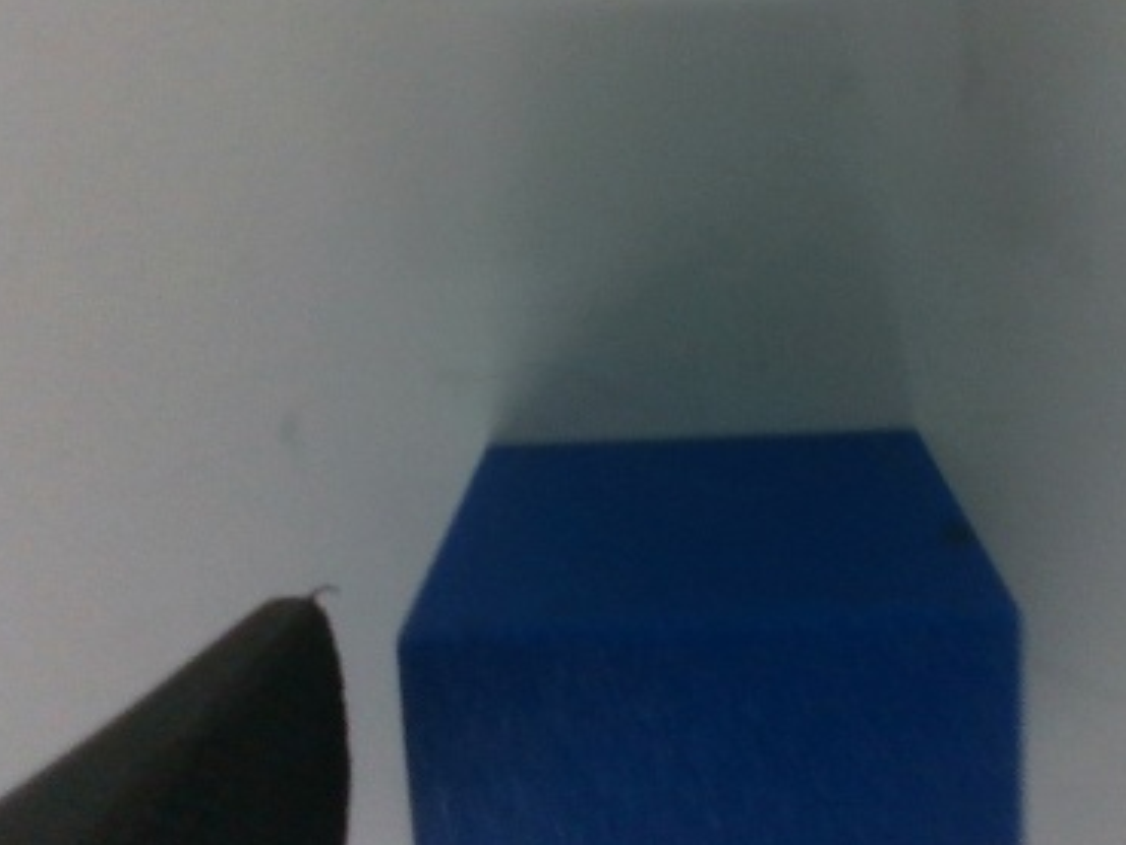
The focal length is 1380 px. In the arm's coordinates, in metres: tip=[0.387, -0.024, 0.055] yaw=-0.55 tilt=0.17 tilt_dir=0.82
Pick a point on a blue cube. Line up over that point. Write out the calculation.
Blue cube: pixel (715, 672)
Going straight down, the gripper lands at: (775, 674)
Offset right in the picture ~ -0.005 m
Offset up in the picture ~ 0.003 m
Picture right, in the arm's axes = (cos(yaw), sin(yaw)) = (cos(-0.55), sin(-0.55)) = (0.853, -0.523)
Picture up, in the arm's axes = (-sin(yaw), cos(yaw)) = (0.523, 0.853)
Move = offset right * picture right + offset up * picture up = -0.005 * (0.853, -0.523) + 0.003 * (0.523, 0.853) = (-0.003, 0.005) m
Goal = tip + move = (0.387, -0.024) + (-0.003, 0.005) = (0.384, -0.019) m
Length of the move = sqrt((-0.003)**2 + 0.005**2) = 0.006 m
Lined up before the move (within 0.02 m)? 0.006 < 0.02, so yes
